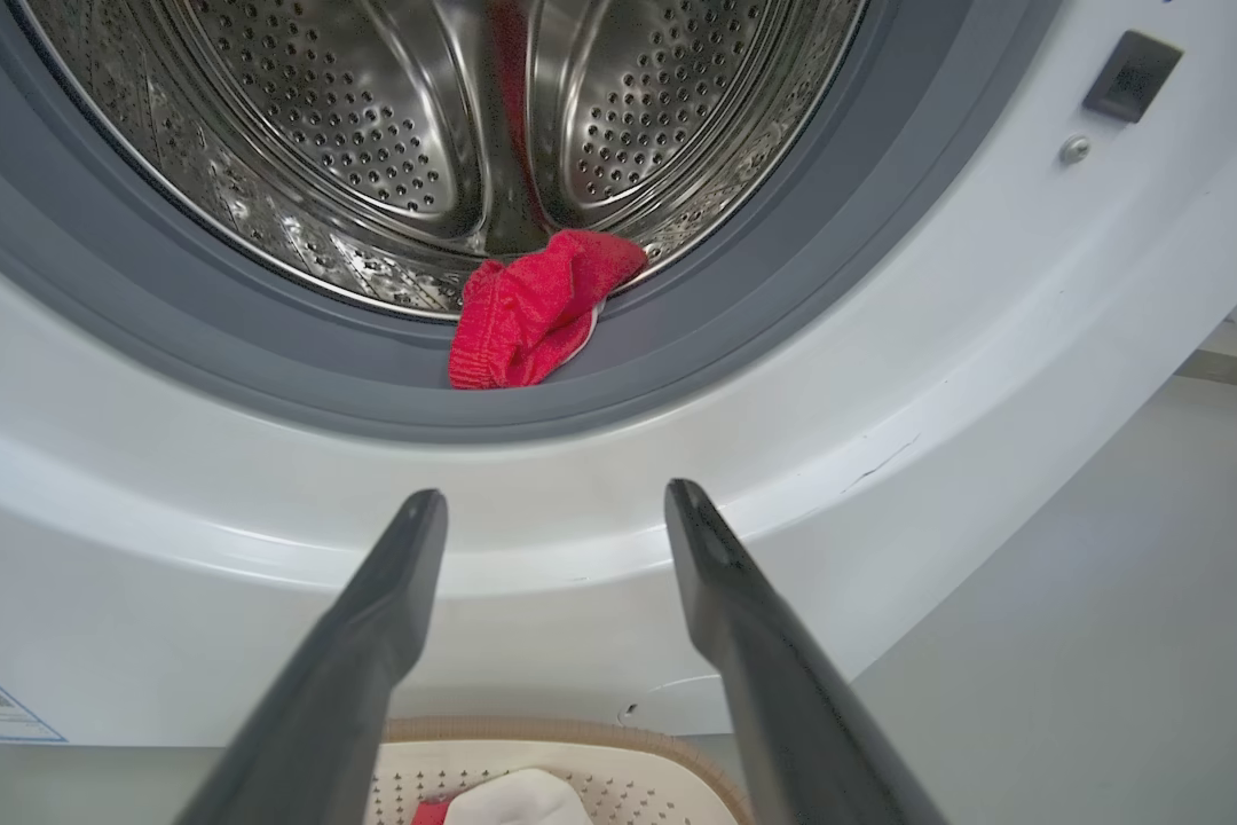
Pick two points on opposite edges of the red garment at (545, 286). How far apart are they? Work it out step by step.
Physical size ~ 7.9 cm
Edges: (466, 388), (588, 231)
Size in the image = sqrt((588 - 466)**2 + (388 - 231)**2) = 199 px
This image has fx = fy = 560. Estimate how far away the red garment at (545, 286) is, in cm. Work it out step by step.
Distance from the camera = focal length * physical size / size in the image = 560 * 7.9 / 199 = 22.2 cm
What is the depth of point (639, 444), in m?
0.221
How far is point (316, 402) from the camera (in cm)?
19.0
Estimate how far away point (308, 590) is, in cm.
23.1
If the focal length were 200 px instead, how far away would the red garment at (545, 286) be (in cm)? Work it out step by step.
Distance from the camera = focal length * physical size / size in the image = 200 * 7.9 / 199 = 7.9 cm
